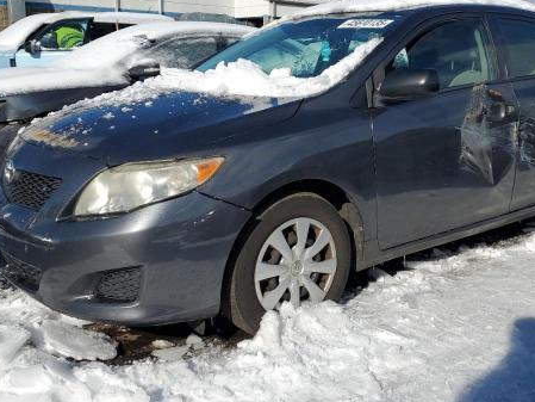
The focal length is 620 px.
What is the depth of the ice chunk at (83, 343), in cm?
273.6
